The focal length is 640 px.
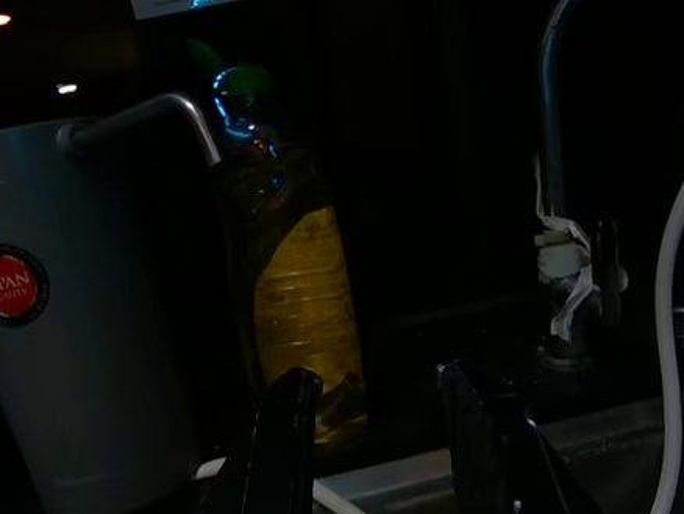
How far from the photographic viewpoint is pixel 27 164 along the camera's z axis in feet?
1.10

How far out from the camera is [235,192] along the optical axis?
41.6 cm

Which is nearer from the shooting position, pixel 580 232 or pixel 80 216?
pixel 80 216

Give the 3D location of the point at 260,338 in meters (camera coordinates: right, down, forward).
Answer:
(-0.058, 0.058, 0.443)

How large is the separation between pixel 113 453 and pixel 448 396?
1.048 feet

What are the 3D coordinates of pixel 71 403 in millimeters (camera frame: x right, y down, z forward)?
(-157, 85, 357)

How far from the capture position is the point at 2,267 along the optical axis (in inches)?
13.28

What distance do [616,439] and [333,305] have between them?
217 millimetres

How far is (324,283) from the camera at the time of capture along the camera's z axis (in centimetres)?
43.8

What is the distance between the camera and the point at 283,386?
0.326ft

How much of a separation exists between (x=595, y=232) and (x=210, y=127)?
0.27 metres

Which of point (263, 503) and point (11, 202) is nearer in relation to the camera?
point (263, 503)

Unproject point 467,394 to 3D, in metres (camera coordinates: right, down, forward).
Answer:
(0.019, 0.021, 0.095)

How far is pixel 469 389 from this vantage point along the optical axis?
0.09 m

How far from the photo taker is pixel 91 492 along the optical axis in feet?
1.20

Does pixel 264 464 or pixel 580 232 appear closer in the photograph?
pixel 264 464

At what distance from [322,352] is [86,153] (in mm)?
201

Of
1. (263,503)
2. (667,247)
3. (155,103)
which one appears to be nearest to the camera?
(263,503)

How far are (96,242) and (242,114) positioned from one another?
0.413 feet

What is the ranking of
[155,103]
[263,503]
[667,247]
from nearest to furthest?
[263,503] < [155,103] < [667,247]

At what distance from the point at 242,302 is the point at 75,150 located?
0.15 metres

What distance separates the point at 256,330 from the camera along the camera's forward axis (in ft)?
1.45

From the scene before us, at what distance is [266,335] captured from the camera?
1.451 ft
